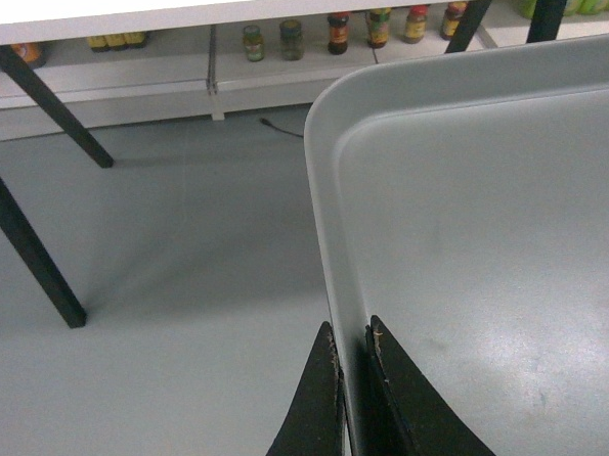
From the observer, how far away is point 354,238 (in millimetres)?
122

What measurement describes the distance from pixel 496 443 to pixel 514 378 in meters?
0.02

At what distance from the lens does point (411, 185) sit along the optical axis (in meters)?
0.13

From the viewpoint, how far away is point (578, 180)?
0.13 meters

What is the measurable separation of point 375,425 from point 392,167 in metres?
0.08

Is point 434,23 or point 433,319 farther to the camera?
point 434,23

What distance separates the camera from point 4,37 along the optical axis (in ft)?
1.56

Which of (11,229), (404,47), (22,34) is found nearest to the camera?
(22,34)

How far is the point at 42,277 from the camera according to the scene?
900 millimetres

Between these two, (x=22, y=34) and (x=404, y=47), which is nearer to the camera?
(x=22, y=34)

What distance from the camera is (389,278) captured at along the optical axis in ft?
0.37

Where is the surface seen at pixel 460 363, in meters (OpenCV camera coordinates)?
(0.038, 0.033, 0.100)

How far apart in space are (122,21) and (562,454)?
551mm

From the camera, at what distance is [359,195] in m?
0.13

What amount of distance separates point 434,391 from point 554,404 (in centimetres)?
4.3

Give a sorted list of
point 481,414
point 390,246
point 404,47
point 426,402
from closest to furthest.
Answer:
1. point 426,402
2. point 481,414
3. point 390,246
4. point 404,47

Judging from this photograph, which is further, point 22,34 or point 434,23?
point 434,23

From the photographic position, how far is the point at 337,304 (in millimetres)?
94

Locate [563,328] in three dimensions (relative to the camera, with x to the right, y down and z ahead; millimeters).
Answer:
(66, 26, 103)

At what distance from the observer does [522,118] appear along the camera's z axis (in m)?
0.14

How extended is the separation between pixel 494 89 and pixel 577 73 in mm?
29

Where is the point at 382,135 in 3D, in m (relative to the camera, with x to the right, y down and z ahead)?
(0.026, -0.032, 0.142)
